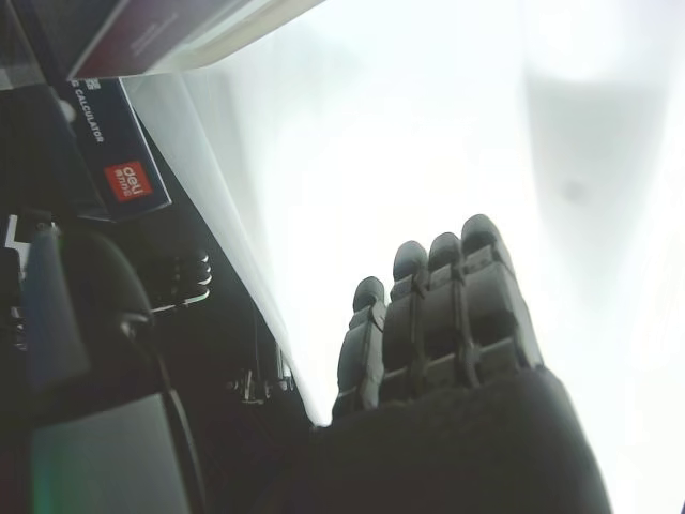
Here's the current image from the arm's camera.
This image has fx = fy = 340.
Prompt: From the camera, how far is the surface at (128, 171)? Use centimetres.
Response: Approximately 19.5 cm.

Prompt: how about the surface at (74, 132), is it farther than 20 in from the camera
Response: No.

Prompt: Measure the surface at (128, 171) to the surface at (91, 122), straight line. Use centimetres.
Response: Approximately 3.1 cm.

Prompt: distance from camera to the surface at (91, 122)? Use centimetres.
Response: Approximately 17.9 cm.

